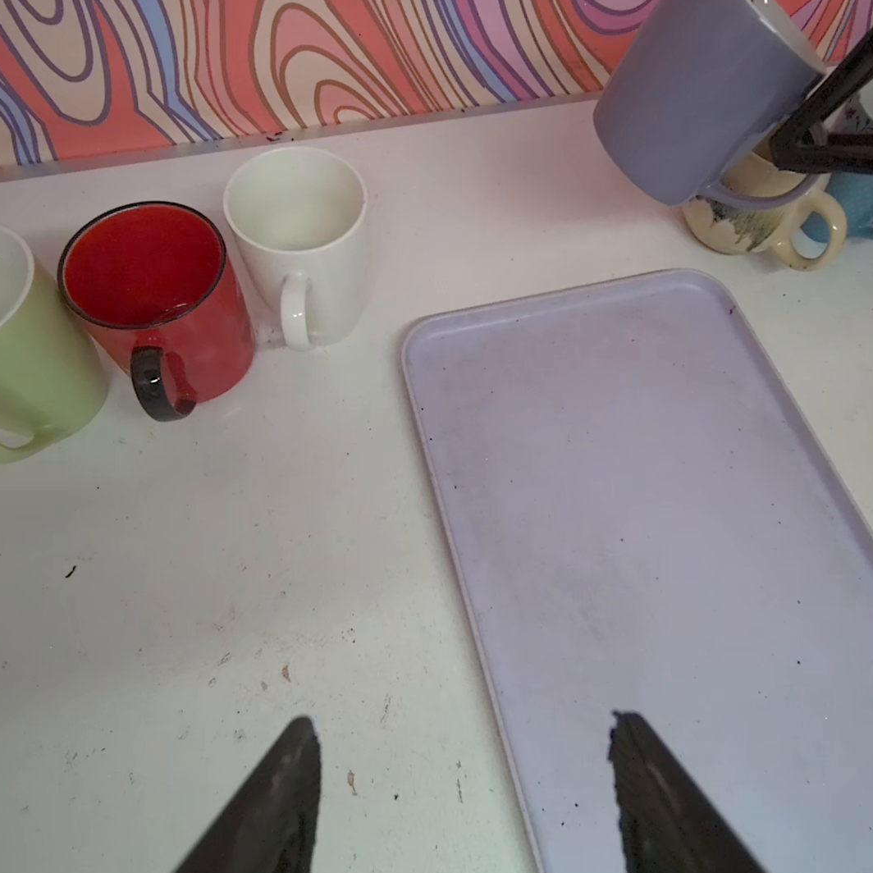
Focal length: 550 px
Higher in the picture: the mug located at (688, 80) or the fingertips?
the mug located at (688, 80)
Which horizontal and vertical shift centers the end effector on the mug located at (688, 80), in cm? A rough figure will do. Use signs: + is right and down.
+11, -11
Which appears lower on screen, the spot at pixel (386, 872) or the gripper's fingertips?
the spot at pixel (386, 872)
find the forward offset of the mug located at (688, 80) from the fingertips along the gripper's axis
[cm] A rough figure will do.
25
